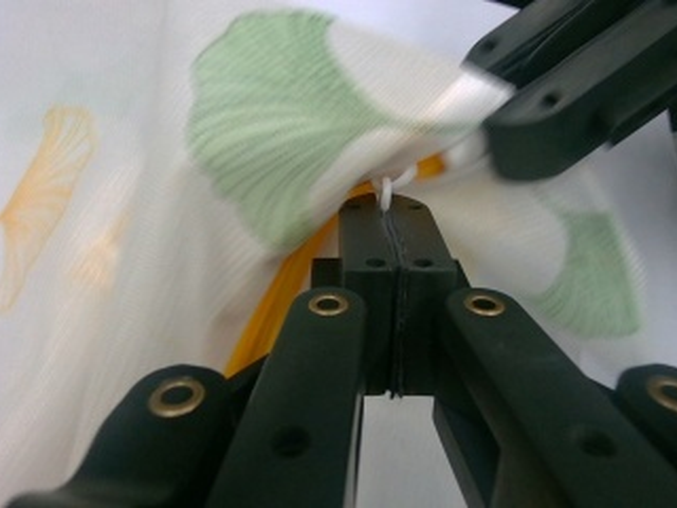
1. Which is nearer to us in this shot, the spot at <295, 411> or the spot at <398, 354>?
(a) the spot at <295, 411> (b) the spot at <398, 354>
(a)
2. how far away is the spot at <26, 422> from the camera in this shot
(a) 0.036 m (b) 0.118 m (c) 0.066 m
(b)
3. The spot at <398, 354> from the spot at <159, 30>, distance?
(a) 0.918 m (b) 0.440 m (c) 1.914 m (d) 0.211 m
(d)
